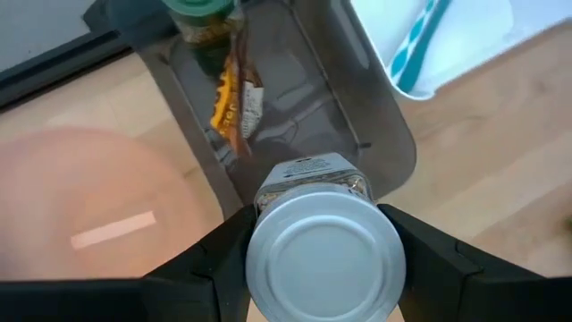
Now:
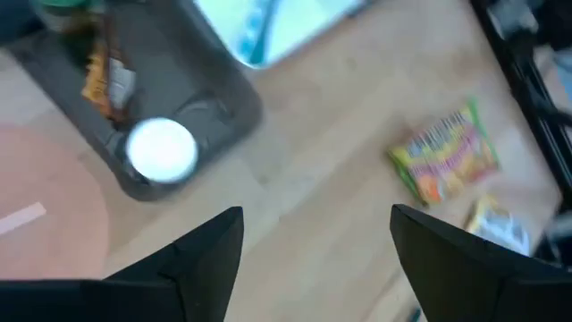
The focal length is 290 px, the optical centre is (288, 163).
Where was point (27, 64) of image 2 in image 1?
[160, 72]
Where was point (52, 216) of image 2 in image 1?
[157, 230]
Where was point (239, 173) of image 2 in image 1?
hidden
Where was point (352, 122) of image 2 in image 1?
[519, 173]
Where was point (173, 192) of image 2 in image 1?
hidden
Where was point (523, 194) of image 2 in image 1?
out of view
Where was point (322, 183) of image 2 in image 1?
hidden
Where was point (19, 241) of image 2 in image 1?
[128, 248]
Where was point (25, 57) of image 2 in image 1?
[159, 64]
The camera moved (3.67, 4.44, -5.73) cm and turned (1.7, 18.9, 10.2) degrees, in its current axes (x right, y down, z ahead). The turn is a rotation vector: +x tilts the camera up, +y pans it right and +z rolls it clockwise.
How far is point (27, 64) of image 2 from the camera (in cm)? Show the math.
Match in image 1: (160, 72)
Lens distortion: small
Corrected for the turn = (160, 72) rotated by (-1.7, -18.9, -10.2) degrees = (4, 99)
Parallax in y = 99 - 64 = 35 px
Pixels from centre = 99 - 163 = -64 px
Depth = (focal length * move down - pixels from centre * move ahead) / parallax = (290 * 4.44 - (-64) * (-5.73)) / 35 = (1287.6 - 366.72) / 35 = 920.88 / 35 = 26.3 cm
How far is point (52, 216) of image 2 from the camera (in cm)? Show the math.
Match in image 1: (157, 230)
Lens distortion: small
Corrected for the turn = (157, 230) rotated by (-1.7, -18.9, -10.2) degrees = (34, 294)
Parallax in y = 294 - 216 = 78 px
Pixels from centre = 294 - 163 = 131 px
Depth = (focal length * move down - pixels from centre * move ahead) / parallax = (290 * 4.44 - 131 * (-5.73)) / 78 = (1287.6 - (-750.63)) / 78 = 2038.23 / 78 = 26.1 cm
